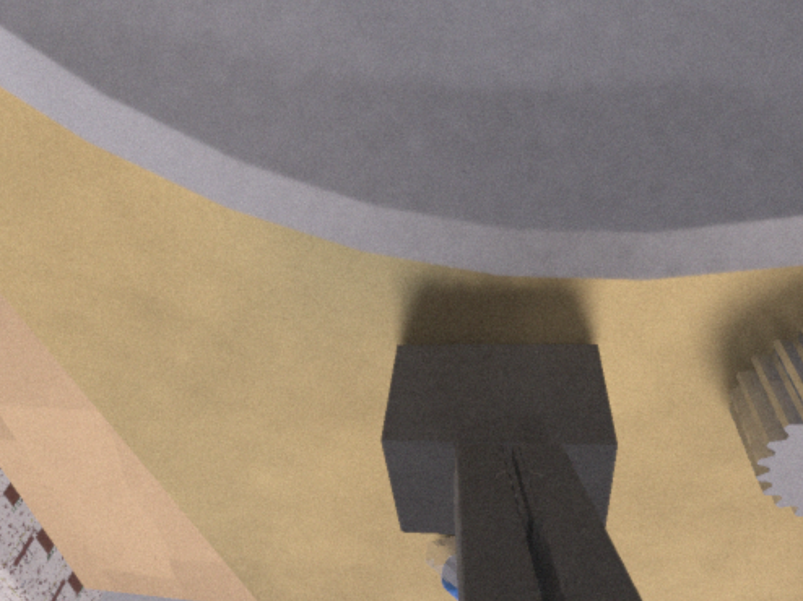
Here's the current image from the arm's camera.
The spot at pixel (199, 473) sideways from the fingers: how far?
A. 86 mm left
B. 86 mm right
A.
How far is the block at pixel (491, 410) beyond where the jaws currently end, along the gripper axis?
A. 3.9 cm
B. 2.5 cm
B.
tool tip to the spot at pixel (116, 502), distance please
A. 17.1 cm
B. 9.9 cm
A.
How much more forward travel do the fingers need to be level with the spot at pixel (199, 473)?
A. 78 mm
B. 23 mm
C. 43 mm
A.
